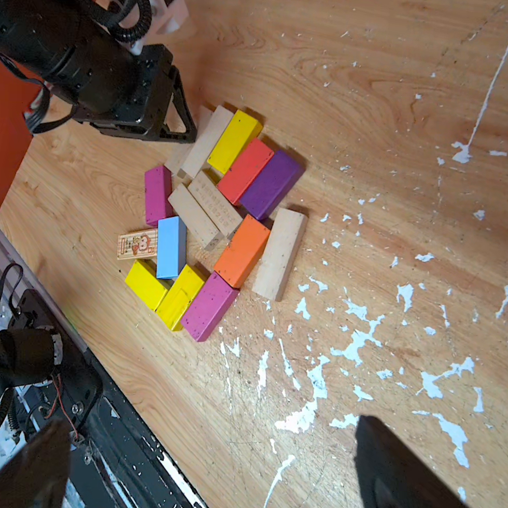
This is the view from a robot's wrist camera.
> If the wrist camera were remounted upside down, on which side of the printed block at (137, 244) would the gripper show up in its photos, right or left?
Left.
> From the wrist camera's view, if the gripper slides right, is it moving away from or toward the printed block at (137, 244)?
Away from.
> Starting from the middle of the photo, should the arm slide left or right to avoid the blue block at (171, 247)?
Right.
